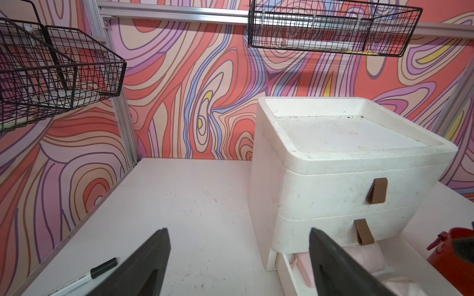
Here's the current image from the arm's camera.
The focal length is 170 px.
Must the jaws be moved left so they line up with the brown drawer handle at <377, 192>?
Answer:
No
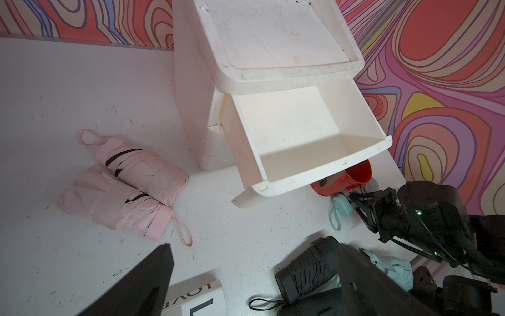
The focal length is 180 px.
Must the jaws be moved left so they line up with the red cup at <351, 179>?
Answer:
No
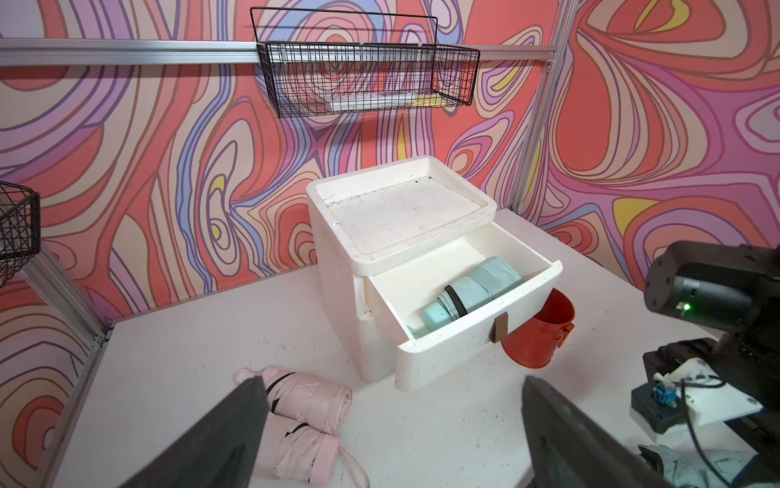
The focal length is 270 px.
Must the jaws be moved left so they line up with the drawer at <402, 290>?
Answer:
No
